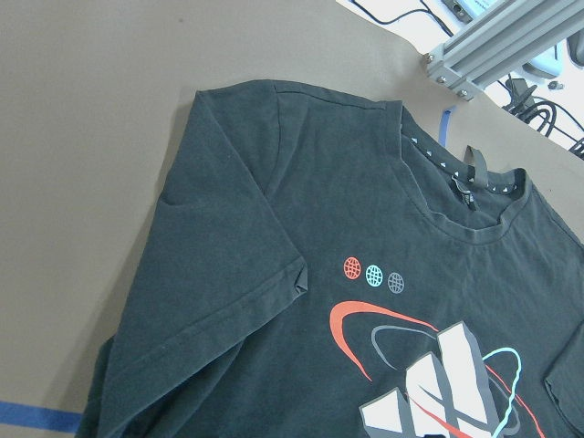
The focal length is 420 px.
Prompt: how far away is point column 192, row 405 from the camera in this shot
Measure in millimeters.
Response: Close to 240 millimeters.

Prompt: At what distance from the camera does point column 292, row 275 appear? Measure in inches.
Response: 11.9 inches, roughly.

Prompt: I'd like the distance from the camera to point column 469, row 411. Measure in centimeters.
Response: It's about 35.7 centimeters away.

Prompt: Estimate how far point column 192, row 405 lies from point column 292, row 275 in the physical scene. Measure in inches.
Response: They're about 4.2 inches apart.

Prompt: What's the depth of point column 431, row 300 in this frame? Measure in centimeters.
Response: Its depth is about 37.0 centimeters.

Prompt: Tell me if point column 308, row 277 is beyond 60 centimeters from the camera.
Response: no

